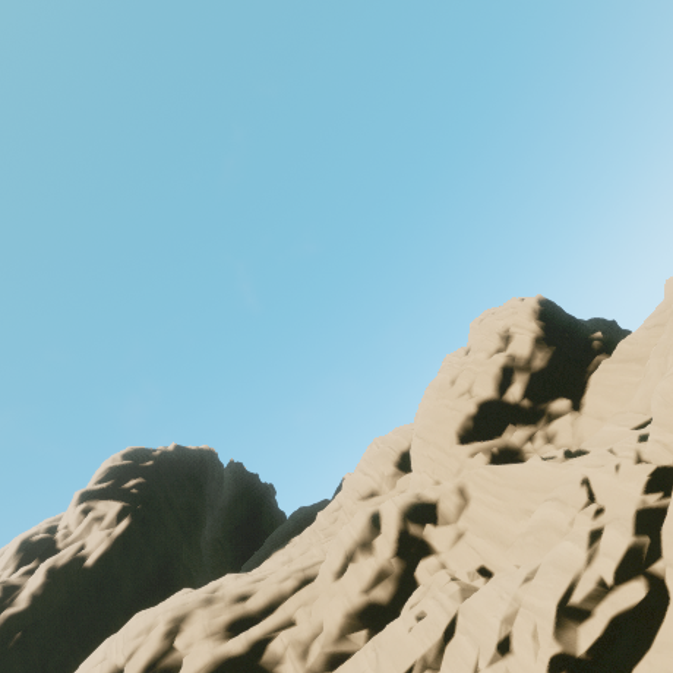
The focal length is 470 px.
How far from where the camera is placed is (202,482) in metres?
60.4

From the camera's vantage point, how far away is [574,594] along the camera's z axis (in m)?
12.8

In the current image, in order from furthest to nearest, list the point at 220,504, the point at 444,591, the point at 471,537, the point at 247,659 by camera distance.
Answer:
the point at 220,504
the point at 247,659
the point at 471,537
the point at 444,591

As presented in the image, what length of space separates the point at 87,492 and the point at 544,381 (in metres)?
48.7

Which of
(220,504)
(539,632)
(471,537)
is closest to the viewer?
(539,632)

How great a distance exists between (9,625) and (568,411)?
46782 millimetres

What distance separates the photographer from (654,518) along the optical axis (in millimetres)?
13355

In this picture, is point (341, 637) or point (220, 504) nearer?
point (341, 637)

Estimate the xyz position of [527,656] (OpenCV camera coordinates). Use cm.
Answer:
(537, 906, 1307)

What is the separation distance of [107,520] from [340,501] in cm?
2428

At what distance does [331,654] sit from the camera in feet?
66.9

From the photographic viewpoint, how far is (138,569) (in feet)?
142

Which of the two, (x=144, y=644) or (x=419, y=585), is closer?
(x=419, y=585)

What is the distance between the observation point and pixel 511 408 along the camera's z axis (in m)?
27.0

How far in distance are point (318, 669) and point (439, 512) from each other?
8.78 m

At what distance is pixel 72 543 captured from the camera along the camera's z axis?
150 ft

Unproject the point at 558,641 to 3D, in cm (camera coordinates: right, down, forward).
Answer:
(600, 832, 1260)

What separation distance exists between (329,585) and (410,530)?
5409 millimetres

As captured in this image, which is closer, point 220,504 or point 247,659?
point 247,659

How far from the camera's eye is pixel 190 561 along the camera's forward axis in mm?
49918

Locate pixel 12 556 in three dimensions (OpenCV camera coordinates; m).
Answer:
(-32.87, 22.44, 46.13)

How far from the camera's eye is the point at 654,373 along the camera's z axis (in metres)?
20.1

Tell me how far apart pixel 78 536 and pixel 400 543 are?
3862 centimetres
